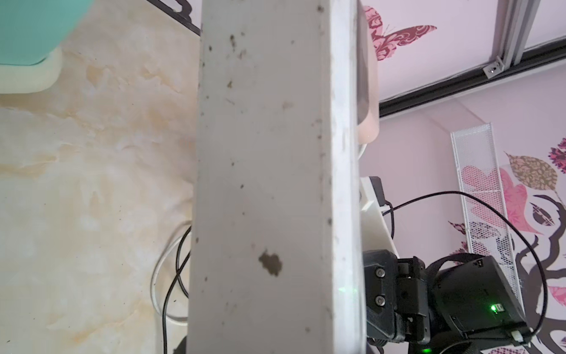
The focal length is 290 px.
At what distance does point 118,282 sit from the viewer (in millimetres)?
248

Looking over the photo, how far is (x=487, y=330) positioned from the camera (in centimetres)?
26.8

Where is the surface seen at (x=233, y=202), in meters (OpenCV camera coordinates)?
(-0.012, 0.006, 0.065)

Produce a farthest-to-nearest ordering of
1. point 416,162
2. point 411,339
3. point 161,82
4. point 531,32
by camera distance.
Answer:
point 416,162, point 531,32, point 161,82, point 411,339

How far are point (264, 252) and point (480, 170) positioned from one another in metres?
0.787

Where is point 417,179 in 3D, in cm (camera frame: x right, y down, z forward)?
(35.0, 0.8, 77.3)

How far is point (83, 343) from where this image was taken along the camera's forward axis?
21.5 centimetres

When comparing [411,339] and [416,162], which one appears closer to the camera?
[411,339]

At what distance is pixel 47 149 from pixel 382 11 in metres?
0.513

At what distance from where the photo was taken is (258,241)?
62 mm

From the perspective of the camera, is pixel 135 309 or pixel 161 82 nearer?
pixel 135 309

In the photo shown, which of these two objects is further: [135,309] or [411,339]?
[135,309]

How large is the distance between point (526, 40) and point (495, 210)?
1.090 feet

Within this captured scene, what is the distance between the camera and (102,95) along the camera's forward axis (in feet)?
0.889

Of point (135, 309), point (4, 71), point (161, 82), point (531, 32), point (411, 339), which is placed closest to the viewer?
point (4, 71)

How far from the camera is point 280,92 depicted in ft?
0.214

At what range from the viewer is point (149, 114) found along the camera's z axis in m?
0.316

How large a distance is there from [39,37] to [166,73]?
0.594 ft

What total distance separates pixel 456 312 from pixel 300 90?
0.299 m

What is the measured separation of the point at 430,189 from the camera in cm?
75.5

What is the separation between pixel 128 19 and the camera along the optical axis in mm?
316

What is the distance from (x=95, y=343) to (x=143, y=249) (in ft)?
0.271

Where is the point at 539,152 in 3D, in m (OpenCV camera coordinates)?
(0.553, -0.048, 0.652)
